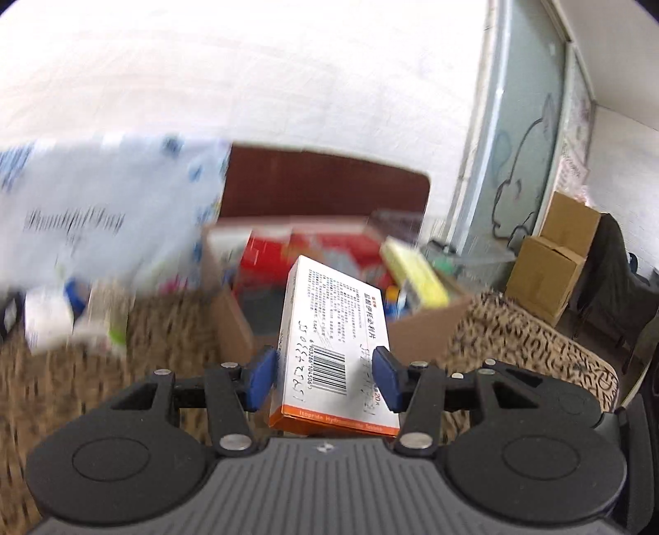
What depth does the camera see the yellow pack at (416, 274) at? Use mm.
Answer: 383 millimeters.
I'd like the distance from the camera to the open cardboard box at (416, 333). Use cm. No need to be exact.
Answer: 34 centimeters.
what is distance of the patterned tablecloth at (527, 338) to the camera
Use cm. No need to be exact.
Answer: 52 centimeters.
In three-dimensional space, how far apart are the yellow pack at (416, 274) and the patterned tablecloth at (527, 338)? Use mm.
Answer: 347 millimeters.
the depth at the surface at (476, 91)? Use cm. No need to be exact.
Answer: 72 centimeters.
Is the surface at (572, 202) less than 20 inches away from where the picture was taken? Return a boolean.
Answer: False
